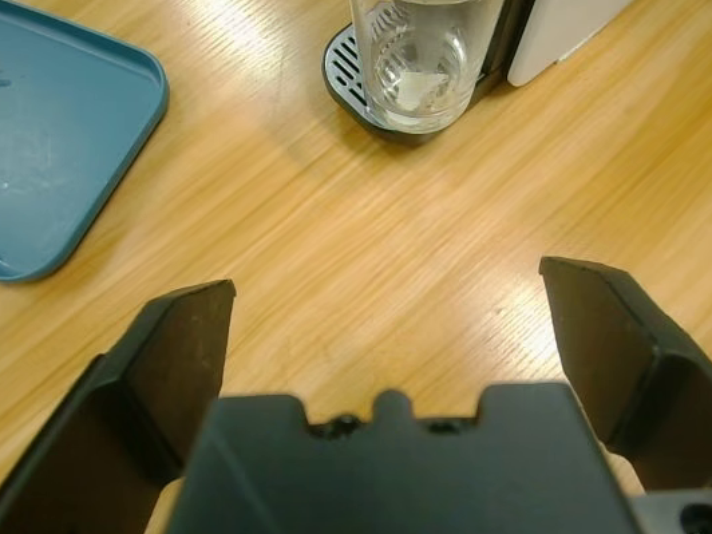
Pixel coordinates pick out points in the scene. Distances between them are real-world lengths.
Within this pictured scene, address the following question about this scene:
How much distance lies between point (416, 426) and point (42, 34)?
0.386 m

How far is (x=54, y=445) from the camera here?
6.1cm

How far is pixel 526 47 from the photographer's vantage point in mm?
234

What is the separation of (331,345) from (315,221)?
7.8cm

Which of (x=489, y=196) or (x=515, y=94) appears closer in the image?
(x=489, y=196)

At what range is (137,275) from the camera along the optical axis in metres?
0.248

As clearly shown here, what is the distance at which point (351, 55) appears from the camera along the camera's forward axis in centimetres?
25.5

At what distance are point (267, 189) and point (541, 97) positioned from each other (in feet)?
0.626

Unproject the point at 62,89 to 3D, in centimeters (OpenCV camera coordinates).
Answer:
(-19.5, -11.7, 28.7)

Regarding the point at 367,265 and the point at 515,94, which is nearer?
the point at 367,265

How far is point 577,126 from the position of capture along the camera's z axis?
26.2 cm

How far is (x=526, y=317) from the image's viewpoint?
0.226m

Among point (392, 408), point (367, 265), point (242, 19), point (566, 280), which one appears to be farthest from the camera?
point (242, 19)

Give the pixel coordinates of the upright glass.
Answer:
(415, 46)

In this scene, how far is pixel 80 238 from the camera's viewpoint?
9.95 inches

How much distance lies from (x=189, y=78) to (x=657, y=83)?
31.7 centimetres

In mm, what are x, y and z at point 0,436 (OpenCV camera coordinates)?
(-199, 95, 222)

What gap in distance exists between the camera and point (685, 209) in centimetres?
24.1
